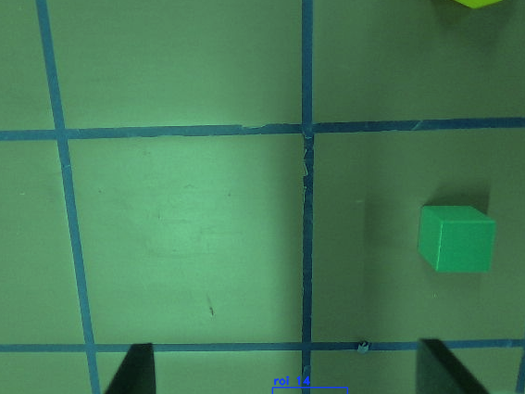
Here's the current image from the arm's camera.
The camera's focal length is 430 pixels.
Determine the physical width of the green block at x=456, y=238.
Something like 0.068 m.
